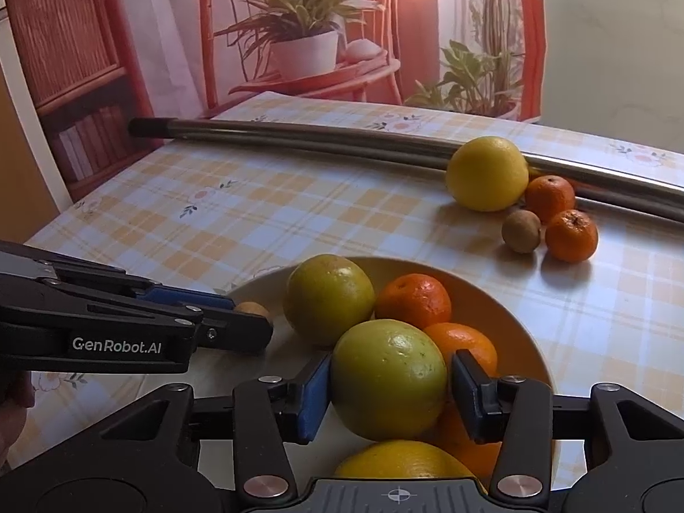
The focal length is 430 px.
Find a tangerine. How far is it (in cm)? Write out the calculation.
Pixel: (415, 299)
Edges: (380, 291), (451, 308)
Span in the image = sqrt((451 - 380)^2 + (308 - 291)^2) = 73 px
Real span: about 3.6 cm
Depth = focal length * real span / span in the image = 430 * 3.6 / 73 = 21.2 cm
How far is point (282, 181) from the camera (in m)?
0.397
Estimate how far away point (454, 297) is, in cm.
22.5
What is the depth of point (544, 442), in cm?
6.9
